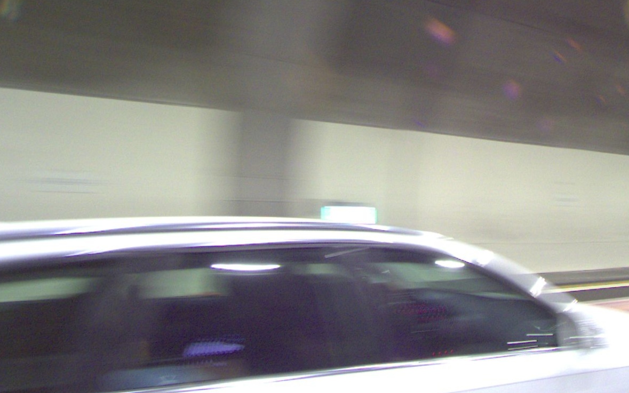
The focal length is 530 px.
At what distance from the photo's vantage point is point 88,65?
8.25m

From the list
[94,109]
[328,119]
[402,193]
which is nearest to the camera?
[94,109]

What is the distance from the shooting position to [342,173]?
33.4ft

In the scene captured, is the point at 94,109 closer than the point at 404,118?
Yes

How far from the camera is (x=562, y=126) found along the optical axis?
12102 millimetres

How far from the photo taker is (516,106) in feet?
37.2

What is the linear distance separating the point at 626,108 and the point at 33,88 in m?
12.6

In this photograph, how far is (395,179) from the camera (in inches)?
420

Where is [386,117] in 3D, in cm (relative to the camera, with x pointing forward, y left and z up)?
(1026, -143, 149)

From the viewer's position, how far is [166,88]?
28.5 feet

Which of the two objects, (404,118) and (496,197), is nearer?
(404,118)

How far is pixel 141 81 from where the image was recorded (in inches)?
336

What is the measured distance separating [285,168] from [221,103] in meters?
1.55

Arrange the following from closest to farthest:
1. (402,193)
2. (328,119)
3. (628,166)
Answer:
1. (328,119)
2. (402,193)
3. (628,166)

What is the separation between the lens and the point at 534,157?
1209 centimetres

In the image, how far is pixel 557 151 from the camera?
12.3 metres

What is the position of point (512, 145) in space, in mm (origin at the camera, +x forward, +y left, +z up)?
(11719, -4576, 1148)

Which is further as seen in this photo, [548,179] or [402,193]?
[548,179]

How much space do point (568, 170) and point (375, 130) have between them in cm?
573

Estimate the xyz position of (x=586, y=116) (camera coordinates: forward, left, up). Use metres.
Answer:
(12.14, -6.60, 1.89)

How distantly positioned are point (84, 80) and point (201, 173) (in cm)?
212

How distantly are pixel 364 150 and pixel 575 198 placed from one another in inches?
252

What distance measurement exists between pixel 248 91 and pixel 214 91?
0.57 m
